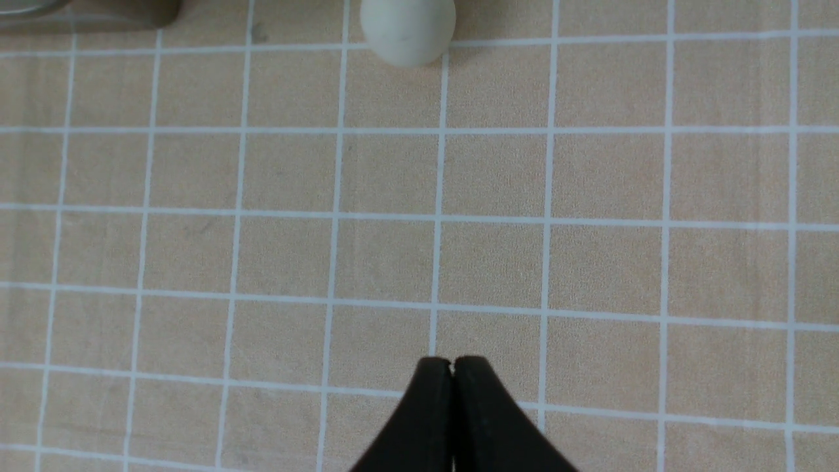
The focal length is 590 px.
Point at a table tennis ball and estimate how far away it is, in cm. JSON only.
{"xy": [406, 25], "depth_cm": 23.7}
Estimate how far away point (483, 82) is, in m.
0.265
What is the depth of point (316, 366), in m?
0.271
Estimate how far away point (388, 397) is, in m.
0.264
